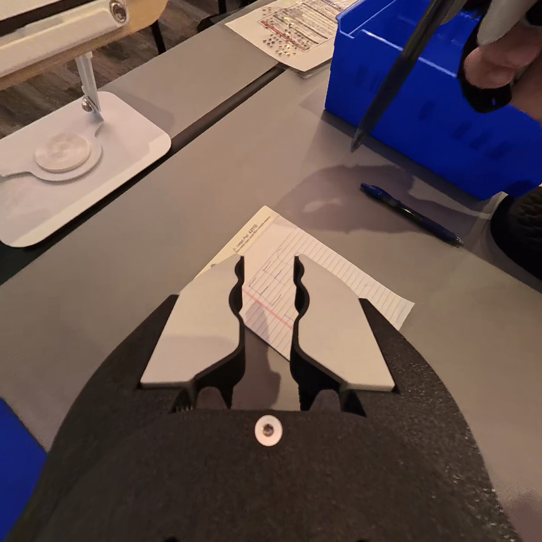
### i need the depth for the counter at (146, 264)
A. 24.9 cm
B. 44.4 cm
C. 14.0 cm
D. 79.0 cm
A

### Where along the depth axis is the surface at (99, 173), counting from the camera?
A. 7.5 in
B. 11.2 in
B

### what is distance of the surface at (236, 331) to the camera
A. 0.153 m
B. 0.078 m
B

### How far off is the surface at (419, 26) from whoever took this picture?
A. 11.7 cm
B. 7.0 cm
A

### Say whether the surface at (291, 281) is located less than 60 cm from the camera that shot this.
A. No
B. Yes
B

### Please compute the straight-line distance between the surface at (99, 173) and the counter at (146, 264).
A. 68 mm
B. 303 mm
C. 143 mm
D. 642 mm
C

